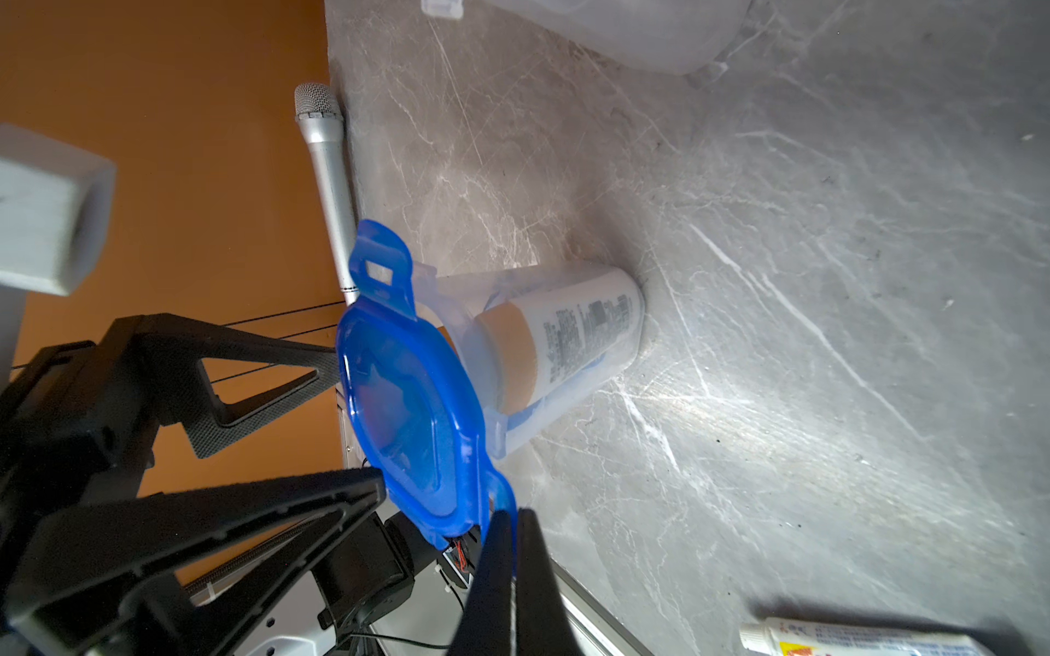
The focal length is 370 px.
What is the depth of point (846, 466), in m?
0.166
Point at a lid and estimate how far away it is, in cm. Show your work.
Position in the image: (413, 408)
Edge pixels: (353, 248), (461, 535)
Span in the image = sqrt((461 - 353)^2 + (535 - 248)^2) = 307 px
Physical span: about 9.9 cm
Depth = focal length * physical span / span in the image = 370 * 9.9 / 307 = 11.9 cm
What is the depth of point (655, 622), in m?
0.260
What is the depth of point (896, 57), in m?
0.132
